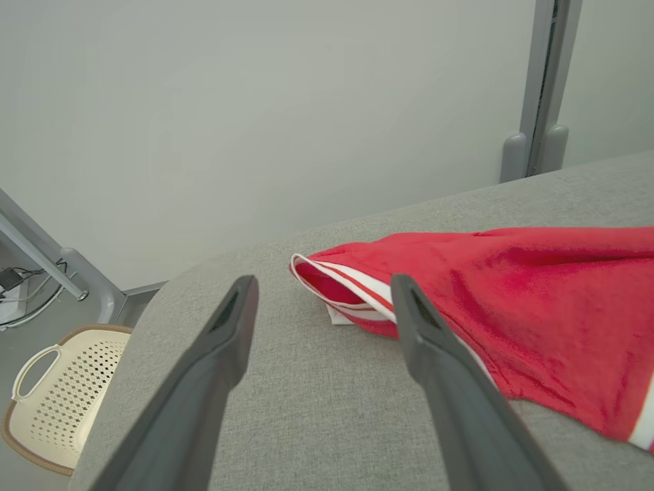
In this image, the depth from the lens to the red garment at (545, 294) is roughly 16.6 centimetres.
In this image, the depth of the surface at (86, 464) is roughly 24.1 centimetres.
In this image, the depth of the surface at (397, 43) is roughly 49.2 centimetres.
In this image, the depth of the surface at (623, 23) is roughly 47.3 centimetres.
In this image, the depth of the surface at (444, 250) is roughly 18.2 centimetres.
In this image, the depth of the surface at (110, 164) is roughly 59.6 centimetres.
